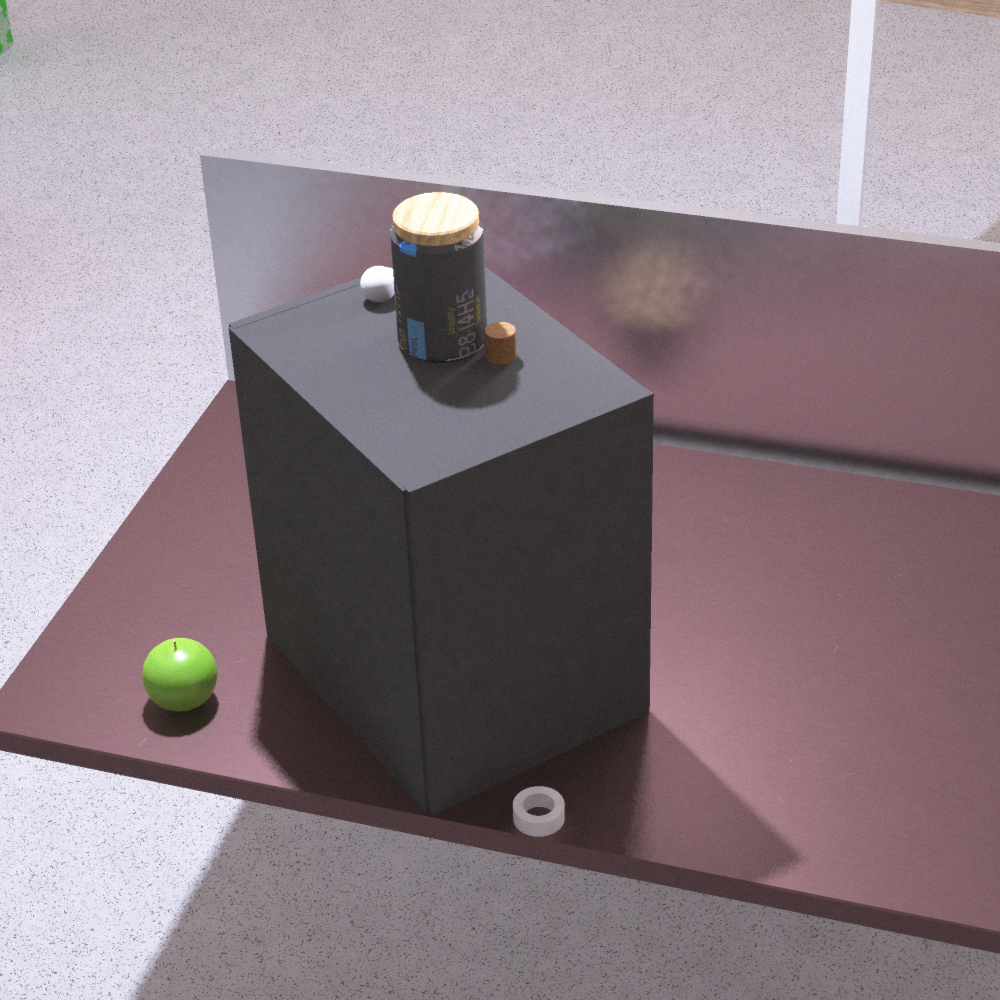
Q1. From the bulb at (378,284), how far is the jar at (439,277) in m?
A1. 0.15

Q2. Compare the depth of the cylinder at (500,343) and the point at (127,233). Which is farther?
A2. point at (127,233)

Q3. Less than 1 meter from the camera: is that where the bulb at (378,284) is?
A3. No

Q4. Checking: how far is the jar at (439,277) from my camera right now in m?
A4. 2.04

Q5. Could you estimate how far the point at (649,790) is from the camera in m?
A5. 2.19

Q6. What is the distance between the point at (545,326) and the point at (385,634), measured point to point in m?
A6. 0.35

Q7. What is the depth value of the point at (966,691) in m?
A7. 2.30

